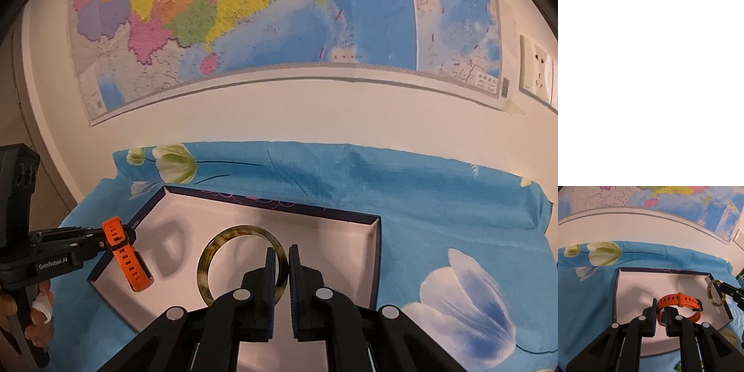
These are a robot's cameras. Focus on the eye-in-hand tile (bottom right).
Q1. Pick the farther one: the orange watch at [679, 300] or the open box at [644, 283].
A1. the open box

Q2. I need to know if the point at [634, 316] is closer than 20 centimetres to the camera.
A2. yes

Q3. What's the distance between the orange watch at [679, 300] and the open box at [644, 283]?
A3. approximately 13.8 centimetres

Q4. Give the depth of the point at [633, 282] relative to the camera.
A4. approximately 21.2 centimetres

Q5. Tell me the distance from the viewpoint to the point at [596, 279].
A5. approximately 19.3 centimetres

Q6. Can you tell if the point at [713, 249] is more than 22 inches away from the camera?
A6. no

